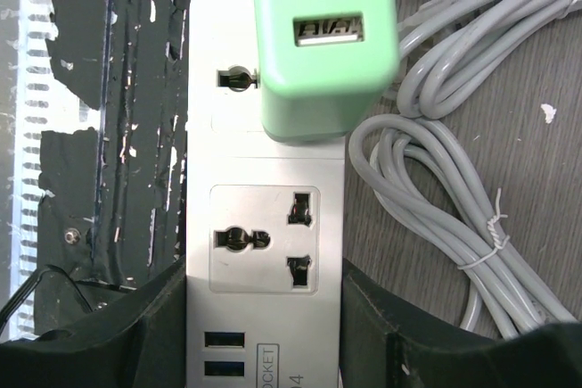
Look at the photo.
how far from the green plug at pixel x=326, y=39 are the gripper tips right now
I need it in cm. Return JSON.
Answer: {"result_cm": 9.5}
